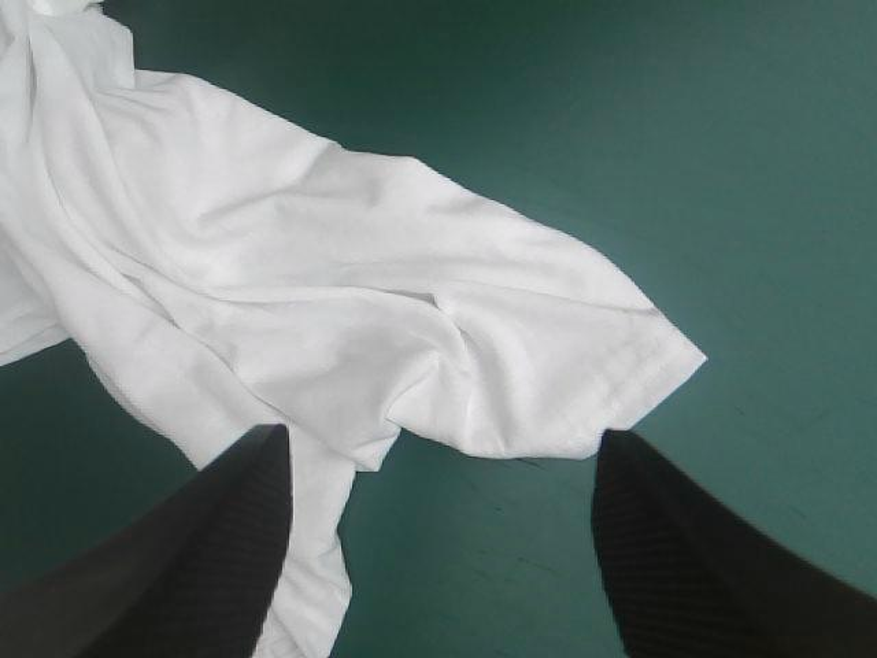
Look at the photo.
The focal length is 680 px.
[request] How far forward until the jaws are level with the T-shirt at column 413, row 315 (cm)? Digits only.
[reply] 19.3
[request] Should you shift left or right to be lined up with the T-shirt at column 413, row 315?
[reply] left
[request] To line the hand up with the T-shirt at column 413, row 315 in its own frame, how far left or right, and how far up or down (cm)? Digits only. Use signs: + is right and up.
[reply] [-1.3, -4.8]
